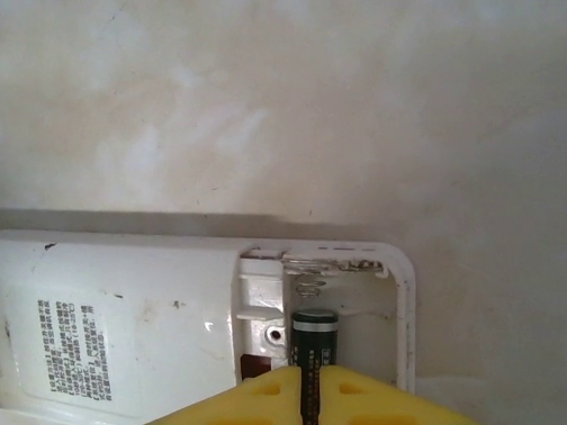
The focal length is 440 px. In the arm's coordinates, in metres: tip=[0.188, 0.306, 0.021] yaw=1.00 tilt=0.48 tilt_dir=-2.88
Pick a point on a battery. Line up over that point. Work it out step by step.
Battery: pixel (314, 327)
Where the gripper would land: (328, 362)
Gap right in the picture ≈ 0.002 m
Gap up in the picture ≈ 0.014 m
Picture right, in the arm's axes = (cos(yaw), sin(yaw)) = (cos(1.00), sin(1.00)) = (0.540, 0.841)
Picture up, in the arm's axes = (-sin(yaw), cos(yaw)) = (-0.841, 0.540)
Move = gap right · picture right + gap up · picture up = 0.002 · (0.540, 0.841) + 0.014 · (-0.841, 0.540) = (-0.011, 0.009) m
New position = tip + move = (0.188, 0.306) + (-0.011, 0.009) = (0.177, 0.315) m
Distance to move = √((-0.011)² + 0.009²) = 0.014 m
Lined up to begin with (within 0.02 m)? 0.014 < 0.02, so yes
